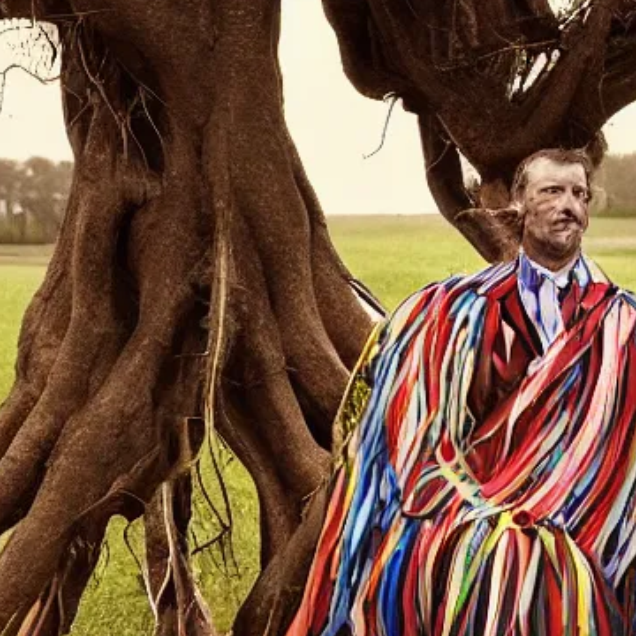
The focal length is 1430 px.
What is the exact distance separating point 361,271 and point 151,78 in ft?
9.44

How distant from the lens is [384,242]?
19.1ft

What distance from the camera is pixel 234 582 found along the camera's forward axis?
3.83 m

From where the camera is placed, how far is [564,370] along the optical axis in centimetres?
204

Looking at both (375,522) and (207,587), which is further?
(207,587)

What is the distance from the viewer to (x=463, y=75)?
9.12 ft

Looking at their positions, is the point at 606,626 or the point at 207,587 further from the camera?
the point at 207,587

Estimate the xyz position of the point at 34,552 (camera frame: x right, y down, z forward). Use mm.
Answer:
(-532, 440, 2712)

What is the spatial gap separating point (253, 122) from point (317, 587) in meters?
0.98

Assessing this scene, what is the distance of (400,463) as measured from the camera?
2058 mm

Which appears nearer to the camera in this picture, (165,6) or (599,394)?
(599,394)

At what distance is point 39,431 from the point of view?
2806 millimetres

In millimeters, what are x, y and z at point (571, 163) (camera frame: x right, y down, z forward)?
(360, -220, 2031)

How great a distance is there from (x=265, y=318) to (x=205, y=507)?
1060 mm

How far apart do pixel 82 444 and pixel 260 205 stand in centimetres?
56

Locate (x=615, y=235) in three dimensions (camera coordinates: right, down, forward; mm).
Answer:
(1119, -309, 5362)

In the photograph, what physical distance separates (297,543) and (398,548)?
0.40m

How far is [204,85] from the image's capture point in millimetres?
2687

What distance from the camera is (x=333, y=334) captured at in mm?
2854

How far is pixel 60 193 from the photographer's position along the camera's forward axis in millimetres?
5726

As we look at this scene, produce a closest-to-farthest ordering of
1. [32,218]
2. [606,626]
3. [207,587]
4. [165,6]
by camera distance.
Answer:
[606,626] < [165,6] < [207,587] < [32,218]

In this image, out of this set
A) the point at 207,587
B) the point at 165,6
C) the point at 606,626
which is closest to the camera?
the point at 606,626

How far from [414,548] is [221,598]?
172 cm
